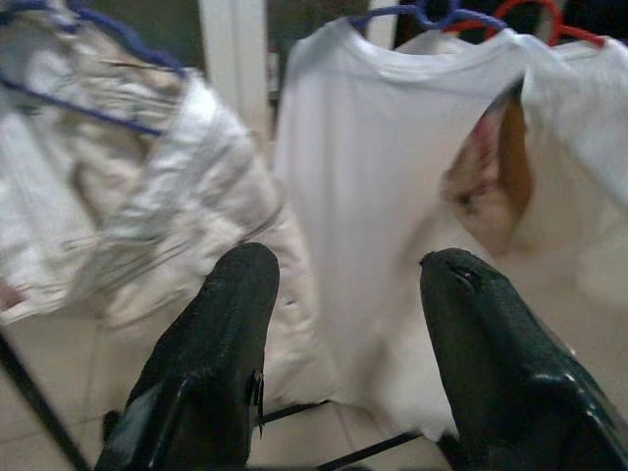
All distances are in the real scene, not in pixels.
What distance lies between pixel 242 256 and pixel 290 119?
50.1 centimetres

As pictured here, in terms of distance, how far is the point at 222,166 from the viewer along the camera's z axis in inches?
12.31

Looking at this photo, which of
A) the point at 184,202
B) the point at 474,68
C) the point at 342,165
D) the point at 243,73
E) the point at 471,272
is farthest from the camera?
the point at 243,73

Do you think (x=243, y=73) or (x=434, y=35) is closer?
(x=434, y=35)

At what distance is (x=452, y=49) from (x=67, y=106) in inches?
15.57

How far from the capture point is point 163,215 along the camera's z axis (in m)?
0.314

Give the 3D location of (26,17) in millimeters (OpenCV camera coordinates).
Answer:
(-243, -181, 331)

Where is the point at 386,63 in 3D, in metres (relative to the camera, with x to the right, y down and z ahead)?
(0.081, -0.204, 0.471)

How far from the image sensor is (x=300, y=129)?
22.13 inches

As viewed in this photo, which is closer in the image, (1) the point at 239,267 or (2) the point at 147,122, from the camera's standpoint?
(1) the point at 239,267

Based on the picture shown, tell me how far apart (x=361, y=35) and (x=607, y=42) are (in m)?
0.265

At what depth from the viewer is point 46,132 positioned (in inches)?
14.56

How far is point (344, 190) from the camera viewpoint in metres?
0.566

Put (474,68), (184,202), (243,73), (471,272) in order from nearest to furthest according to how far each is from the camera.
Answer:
(471,272) < (184,202) < (474,68) < (243,73)

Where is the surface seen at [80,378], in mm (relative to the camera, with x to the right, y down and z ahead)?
(-546, 329, 915)

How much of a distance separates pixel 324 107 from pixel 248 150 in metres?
0.248

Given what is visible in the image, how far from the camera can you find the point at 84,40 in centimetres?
33.6

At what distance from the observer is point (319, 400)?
810mm

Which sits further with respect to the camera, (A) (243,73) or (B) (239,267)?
(A) (243,73)

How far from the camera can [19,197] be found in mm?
367

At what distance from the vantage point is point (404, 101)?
0.479 meters

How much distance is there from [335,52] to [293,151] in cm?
14.8

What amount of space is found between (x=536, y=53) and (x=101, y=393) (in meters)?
1.016
